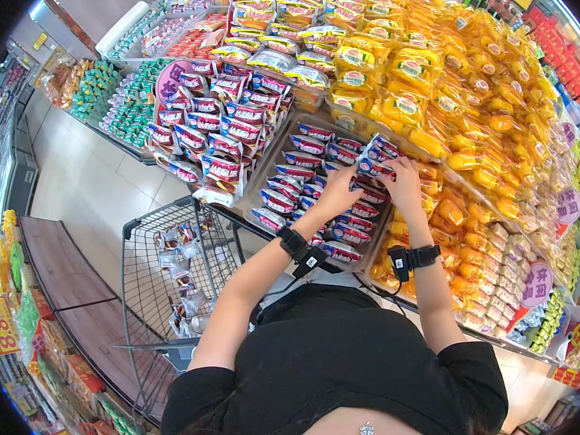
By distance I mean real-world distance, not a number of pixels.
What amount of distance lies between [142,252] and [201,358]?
29.19 inches

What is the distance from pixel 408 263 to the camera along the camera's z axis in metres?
0.367

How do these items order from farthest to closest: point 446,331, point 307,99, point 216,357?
point 307,99
point 446,331
point 216,357

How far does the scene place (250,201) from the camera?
20.29 inches

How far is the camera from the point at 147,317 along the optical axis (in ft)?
2.214

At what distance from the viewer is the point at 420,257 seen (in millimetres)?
351

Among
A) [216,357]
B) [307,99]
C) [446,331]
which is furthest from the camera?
[307,99]

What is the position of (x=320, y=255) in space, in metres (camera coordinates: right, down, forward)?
(0.053, 0.067, 0.386)

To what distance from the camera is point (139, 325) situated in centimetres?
61.8

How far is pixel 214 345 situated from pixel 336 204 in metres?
0.308

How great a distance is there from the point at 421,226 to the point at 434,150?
0.164 m

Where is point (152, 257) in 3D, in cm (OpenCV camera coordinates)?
(-60.0, 17.0, 82.4)

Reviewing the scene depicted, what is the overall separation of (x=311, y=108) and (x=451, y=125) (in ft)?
1.179

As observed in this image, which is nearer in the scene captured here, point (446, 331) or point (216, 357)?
point (216, 357)

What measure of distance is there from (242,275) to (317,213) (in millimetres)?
166

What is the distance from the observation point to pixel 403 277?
37.0cm

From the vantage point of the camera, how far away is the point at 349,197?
415 millimetres

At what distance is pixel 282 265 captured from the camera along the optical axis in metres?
0.378

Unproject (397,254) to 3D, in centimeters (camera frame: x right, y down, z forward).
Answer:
(19.8, 6.9, 37.4)

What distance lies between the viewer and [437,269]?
33.3 centimetres

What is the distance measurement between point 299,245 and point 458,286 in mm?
389
